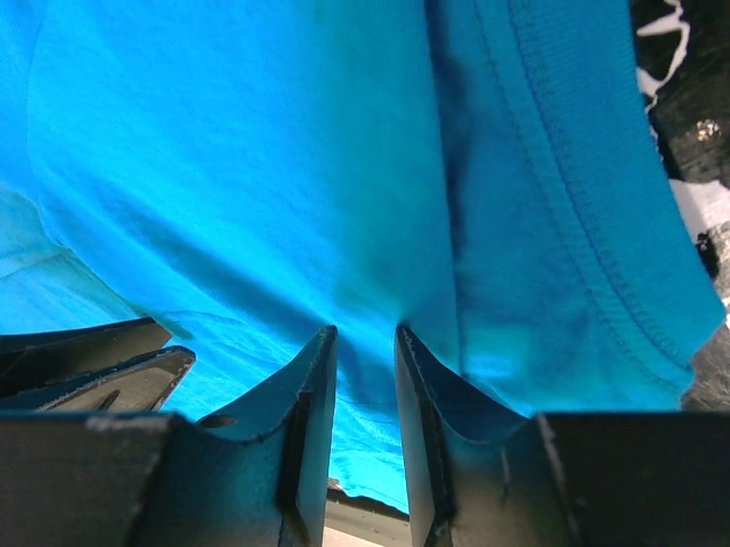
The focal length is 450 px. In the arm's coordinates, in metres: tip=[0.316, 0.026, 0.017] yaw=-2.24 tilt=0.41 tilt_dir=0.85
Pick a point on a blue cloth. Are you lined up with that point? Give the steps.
Blue cloth: at (262, 173)
Where the gripper would land: (368, 329)
Offset right in the picture: about -0.030 m
Offset up in the picture: about 0.055 m
Picture right, in the arm's axes = (cos(yaw), sin(yaw)) = (cos(-2.24), sin(-2.24)) = (-0.620, -0.784)
Picture up, in the arm's axes = (-sin(yaw), cos(yaw)) = (0.784, -0.620)
Move = offset right * picture right + offset up * picture up = -0.030 * (-0.620, -0.784) + 0.055 * (0.784, -0.620) = (0.062, -0.011) m
Goal = tip + move = (0.316, 0.026) + (0.062, -0.011) = (0.378, 0.015) m
Length of the move = sqrt(0.062^2 + (-0.011)^2) = 0.063 m
Lined up (within 0.02 m)? 0.063 >= 0.02, so no
